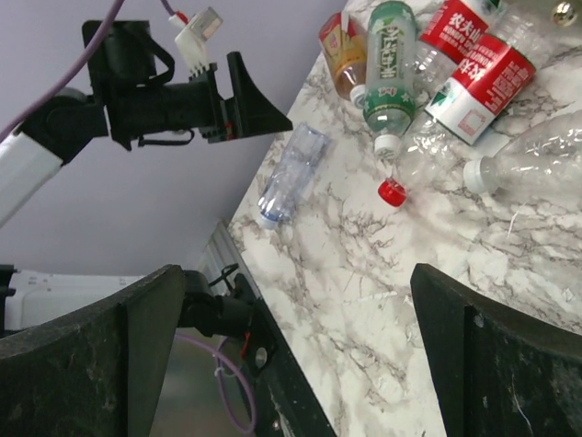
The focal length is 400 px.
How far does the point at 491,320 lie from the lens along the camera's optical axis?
8.6 cm

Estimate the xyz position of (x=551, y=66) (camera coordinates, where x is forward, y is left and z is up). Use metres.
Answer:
(0.370, -0.253, 0.147)

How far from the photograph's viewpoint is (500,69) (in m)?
0.356

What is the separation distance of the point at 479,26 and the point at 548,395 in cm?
45.1

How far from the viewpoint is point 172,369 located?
88.0 centimetres

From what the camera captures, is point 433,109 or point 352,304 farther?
point 352,304

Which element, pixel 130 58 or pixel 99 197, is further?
pixel 99 197

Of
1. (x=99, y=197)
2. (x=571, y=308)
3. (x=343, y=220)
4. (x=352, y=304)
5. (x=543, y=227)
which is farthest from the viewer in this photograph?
(x=99, y=197)

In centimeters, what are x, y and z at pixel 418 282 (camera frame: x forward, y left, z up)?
(13.8, -4.5, -2.3)

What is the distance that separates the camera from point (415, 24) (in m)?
0.518

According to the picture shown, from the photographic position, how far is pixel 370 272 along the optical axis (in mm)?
484

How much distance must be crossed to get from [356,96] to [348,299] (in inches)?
10.78

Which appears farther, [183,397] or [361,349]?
[183,397]

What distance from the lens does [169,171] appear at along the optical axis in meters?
0.812

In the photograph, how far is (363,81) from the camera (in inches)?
21.60

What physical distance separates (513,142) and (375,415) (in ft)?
1.006

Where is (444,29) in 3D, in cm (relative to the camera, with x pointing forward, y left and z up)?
(42.2, -16.7, 20.5)

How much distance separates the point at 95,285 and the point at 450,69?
514mm

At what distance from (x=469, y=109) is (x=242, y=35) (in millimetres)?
512

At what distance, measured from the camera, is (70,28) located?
0.654 meters

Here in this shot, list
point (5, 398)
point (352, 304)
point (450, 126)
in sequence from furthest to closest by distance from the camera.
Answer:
1. point (352, 304)
2. point (450, 126)
3. point (5, 398)

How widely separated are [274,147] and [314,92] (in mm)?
136

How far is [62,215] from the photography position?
0.775 m
